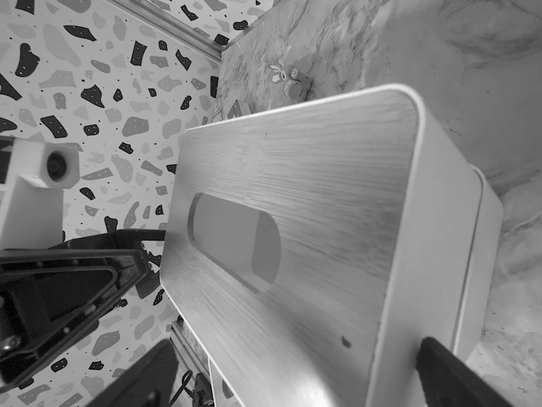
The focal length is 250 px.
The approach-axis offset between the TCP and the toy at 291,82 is 0.345 metres.
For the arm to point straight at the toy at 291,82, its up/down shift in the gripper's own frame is 0.083 metres up.
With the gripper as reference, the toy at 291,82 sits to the left.
